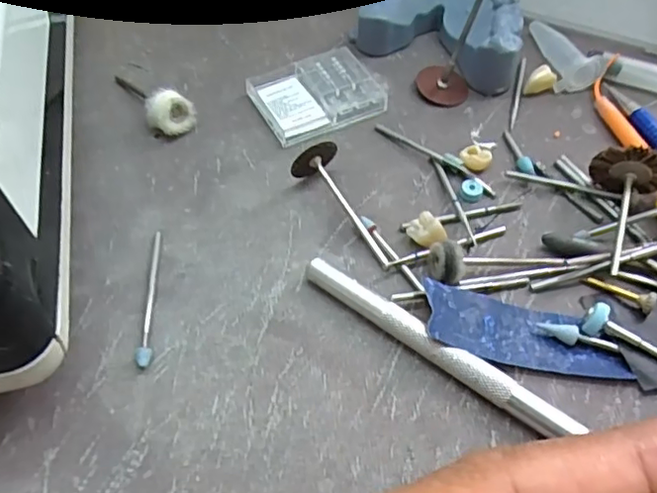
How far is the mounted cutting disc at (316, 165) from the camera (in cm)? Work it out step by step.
Opposite edges: (291, 164), (389, 263)
Actual size: about 4.4 cm
Apparent size = sqrt((389 - 291)^2 + (263 - 164)^2) = 139 px
Focal length: about 590 px
Depth = focal length * actual size / apparent size = 590 * 4.4 / 139 = 18.7 cm
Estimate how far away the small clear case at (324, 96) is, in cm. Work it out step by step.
Opposite edges: (261, 115), (375, 75)
Actual size: about 4.6 cm
Apparent size = sqrt((375 - 261)^2 + (115 - 75)^2) = 121 px
Depth = focal length * actual size / apparent size = 590 * 4.6 / 121 = 22.4 cm
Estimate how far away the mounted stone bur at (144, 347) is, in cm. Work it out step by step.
Opposite edges: (160, 233), (139, 368)
Actual size: about 4.0 cm
Apparent size = sqrt((160 - 139)^2 + (368 - 233)^2) = 137 px
Depth = focal length * actual size / apparent size = 590 * 4.0 / 137 = 17.2 cm
